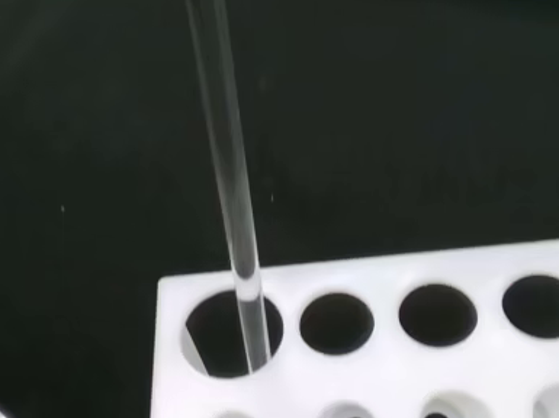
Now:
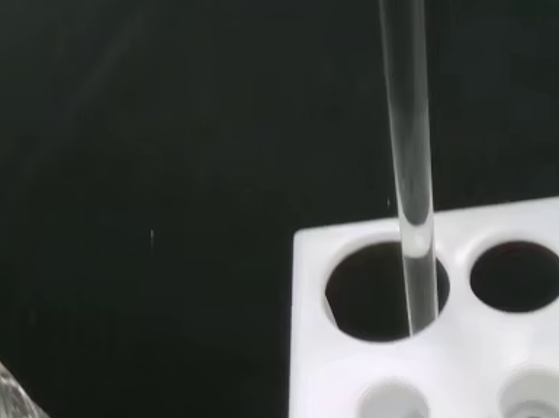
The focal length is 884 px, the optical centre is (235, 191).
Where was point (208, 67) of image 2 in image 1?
[123, 56]
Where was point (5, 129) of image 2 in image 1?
out of view
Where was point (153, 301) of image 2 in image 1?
[58, 271]
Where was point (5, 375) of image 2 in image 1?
out of view
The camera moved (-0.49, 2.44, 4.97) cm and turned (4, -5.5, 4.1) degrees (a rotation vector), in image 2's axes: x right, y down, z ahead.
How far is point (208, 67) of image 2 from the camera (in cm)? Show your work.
Same point in image 1: (123, 56)
Lens distortion: small
With the camera's turn undone = (123, 56) rotated by (-4, 5.5, -4.1) degrees = (202, 125)
Parallax in y = 125 - 67 = 58 px
Pixels from centre = 125 - 191 = -66 px
Depth = (focal length * move down - pixels from centre * move ahead) / parallax = (884 * 2.44 - (-66) * 4.97) / 58 = (2156.96 - (-328.02)) / 58 = 2484.98 / 58 = 42.8 cm
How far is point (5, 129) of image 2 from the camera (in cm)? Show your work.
Same point in image 1: out of view, so can't triangulate
Depth by eye ≈ 44.6 cm
